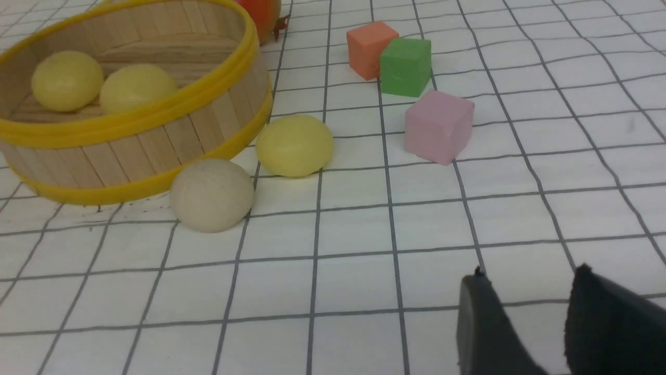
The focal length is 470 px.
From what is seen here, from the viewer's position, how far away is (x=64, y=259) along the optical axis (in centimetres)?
31.2

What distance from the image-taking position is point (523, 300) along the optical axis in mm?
245

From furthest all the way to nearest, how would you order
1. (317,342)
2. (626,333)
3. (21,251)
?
(21,251)
(317,342)
(626,333)

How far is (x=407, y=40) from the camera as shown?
1.269ft

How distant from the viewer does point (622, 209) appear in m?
0.28

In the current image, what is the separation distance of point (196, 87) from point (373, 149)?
0.429 feet

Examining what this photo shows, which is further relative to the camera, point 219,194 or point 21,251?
point 21,251

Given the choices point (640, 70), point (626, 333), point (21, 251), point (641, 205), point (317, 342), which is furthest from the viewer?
point (640, 70)

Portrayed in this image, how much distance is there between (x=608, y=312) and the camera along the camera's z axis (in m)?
0.09

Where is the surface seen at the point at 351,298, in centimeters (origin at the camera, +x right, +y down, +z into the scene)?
(0.5, 5.6, 25.8)

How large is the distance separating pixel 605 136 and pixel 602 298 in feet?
0.89

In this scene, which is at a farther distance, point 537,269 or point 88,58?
point 88,58

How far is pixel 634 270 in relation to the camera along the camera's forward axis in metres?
0.25

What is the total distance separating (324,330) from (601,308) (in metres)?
0.17

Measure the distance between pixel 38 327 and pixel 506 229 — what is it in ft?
0.92

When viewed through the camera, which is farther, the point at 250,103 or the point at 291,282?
the point at 250,103

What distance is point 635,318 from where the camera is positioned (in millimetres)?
89

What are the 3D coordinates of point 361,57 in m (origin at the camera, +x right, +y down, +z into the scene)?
(0.016, -0.120, 0.410)

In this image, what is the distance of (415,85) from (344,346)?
0.23 metres

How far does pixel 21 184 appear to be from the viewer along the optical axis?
389mm

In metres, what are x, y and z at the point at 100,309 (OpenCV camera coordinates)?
(-0.141, 0.066, 0.275)

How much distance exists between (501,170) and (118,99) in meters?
0.27

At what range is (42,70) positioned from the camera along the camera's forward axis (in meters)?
0.38
